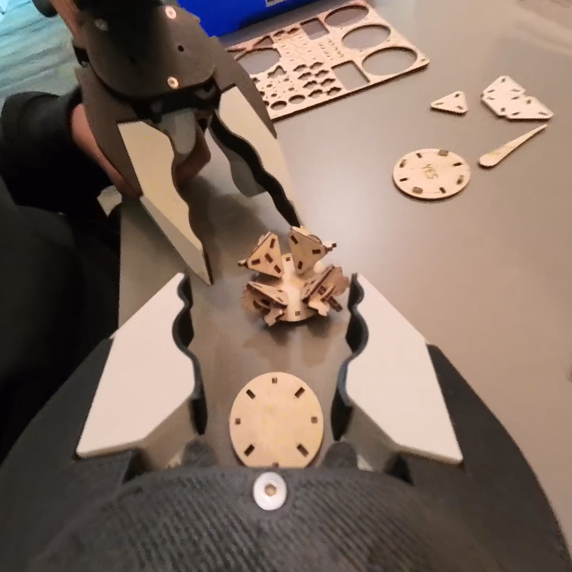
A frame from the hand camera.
Quick one: depth of point (133, 38)? Roughly is fine. 16 cm.
what is distance of point (365, 359) to the camera
Roughly is fine. 8 cm.
Distance of point (52, 350) from the lens? Roughly is fine. 18 cm.
Distance from camera: which is greater, point (211, 80) or point (327, 445)? Point (211, 80).
